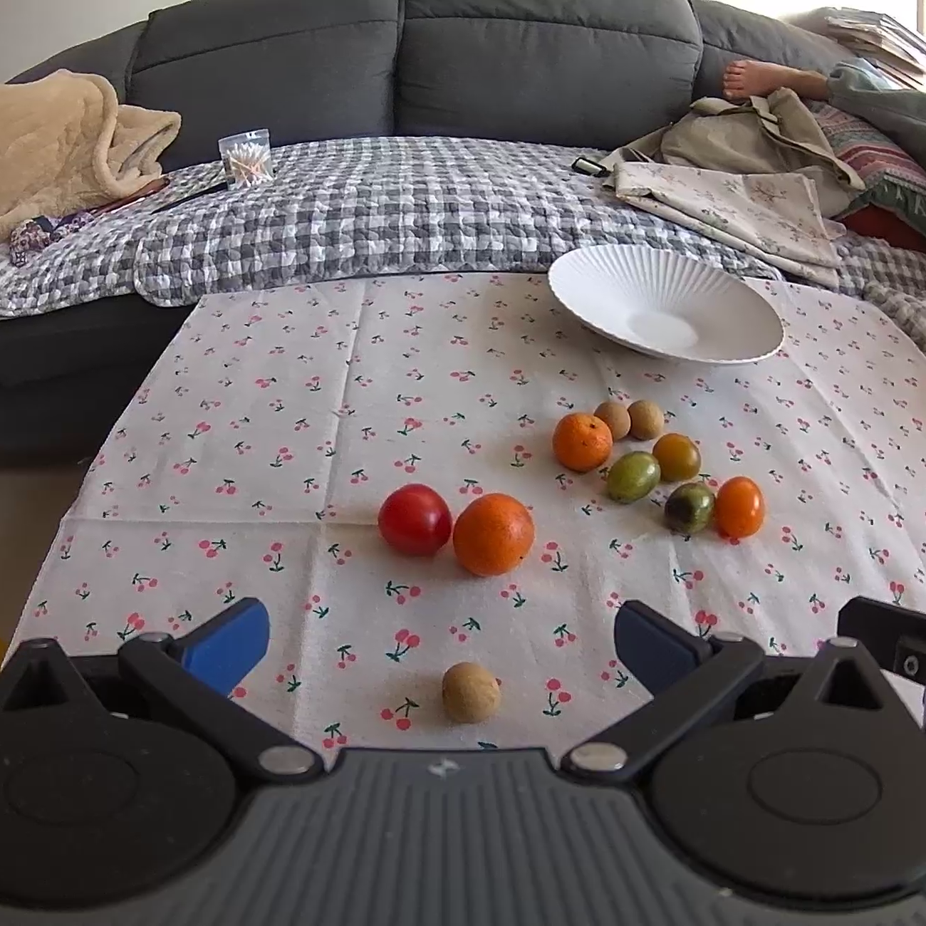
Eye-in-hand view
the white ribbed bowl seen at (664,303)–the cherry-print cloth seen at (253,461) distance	39.8 centimetres.
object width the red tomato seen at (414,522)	3.8 centimetres.
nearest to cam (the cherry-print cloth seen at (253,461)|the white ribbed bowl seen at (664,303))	The cherry-print cloth.
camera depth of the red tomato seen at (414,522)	27.3 centimetres.
